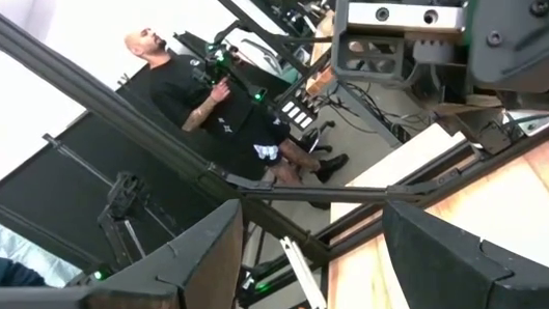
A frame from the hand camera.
How far is the point at (242, 10) from where the picture was taken? Round it. Tell me briefly.
The estimated depth of the point at (242, 10) from the camera is 152 centimetres.
How far is the person at pixel (222, 99) from where the picture was taken? Round it. Tell me briefly.
The estimated depth of the person at pixel (222, 99) from the camera is 205 centimetres.
How far is the point at (55, 77) from where the picture was taken? Round it. Tell me briefly.
The estimated depth of the point at (55, 77) from the camera is 49 centimetres.
How far is the point at (494, 67) from where the picture was taken? Round it. Tell me briefly.
The estimated depth of the point at (494, 67) from the camera is 12 centimetres.
How far is the point at (292, 169) from where the picture was taken? Round it. Tell me briefly.
The estimated depth of the point at (292, 169) from the camera is 247 centimetres.
How far is the point at (407, 230) from where the picture was taken? Round it. Tell me briefly.
The estimated depth of the point at (407, 230) from the camera is 9 centimetres.
What's the distance from my viewpoint to the point at (55, 12)? Round it. Tell me briefly.
The point at (55, 12) appears at a camera distance of 345 centimetres.
the depth at the point at (435, 293)? Round it. Tell me briefly.
The camera sees the point at (435, 293) at a depth of 7 centimetres.
